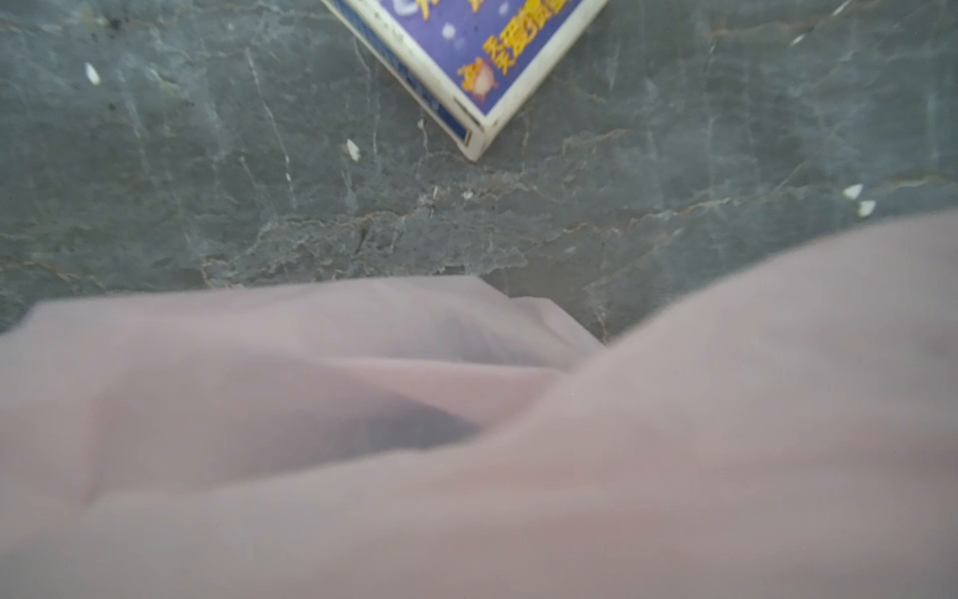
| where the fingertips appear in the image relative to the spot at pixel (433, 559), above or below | above |
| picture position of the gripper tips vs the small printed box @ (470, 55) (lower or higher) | lower |
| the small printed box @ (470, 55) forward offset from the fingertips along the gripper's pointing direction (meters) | 0.037 |
